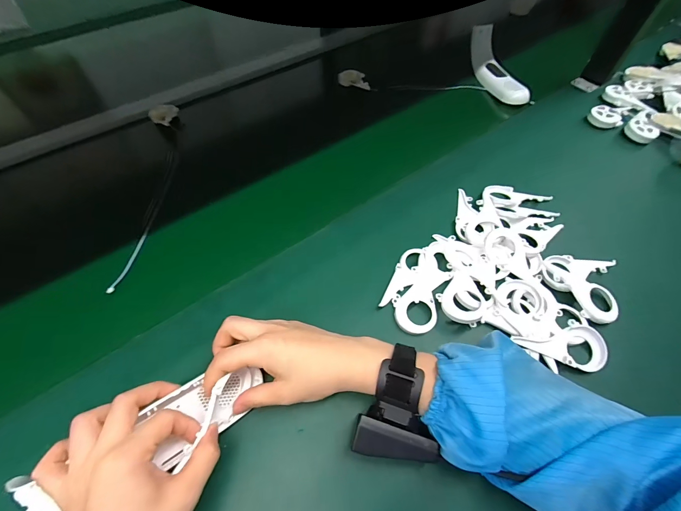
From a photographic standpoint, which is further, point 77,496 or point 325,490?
point 325,490

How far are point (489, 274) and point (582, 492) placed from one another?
204 millimetres

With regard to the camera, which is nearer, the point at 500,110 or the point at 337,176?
the point at 337,176

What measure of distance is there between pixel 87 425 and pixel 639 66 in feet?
3.160

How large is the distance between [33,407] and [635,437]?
0.517 metres

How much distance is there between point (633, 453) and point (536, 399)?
0.057 meters

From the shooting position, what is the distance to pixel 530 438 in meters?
0.228

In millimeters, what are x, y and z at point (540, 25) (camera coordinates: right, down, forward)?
(513, -590, 798)

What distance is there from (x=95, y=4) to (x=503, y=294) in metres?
1.313

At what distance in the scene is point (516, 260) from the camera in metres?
0.365

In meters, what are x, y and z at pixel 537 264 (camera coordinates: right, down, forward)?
(0.237, 0.011, 0.374)

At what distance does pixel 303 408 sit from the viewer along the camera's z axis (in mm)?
300

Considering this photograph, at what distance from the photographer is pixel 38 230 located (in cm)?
140.9

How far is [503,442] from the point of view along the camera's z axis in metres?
0.219

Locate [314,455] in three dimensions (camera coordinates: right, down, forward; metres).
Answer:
(-0.024, 0.184, 0.286)

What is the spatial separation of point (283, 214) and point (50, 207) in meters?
1.490

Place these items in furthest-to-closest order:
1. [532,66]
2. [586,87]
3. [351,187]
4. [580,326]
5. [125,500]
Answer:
1. [532,66]
2. [586,87]
3. [351,187]
4. [580,326]
5. [125,500]

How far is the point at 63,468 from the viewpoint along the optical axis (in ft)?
0.718

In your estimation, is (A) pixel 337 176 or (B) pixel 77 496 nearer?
(B) pixel 77 496

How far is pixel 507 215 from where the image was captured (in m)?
0.413

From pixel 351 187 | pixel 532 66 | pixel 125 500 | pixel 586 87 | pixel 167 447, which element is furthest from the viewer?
pixel 532 66

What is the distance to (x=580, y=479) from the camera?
0.702 ft

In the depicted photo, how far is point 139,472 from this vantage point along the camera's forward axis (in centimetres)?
20.7
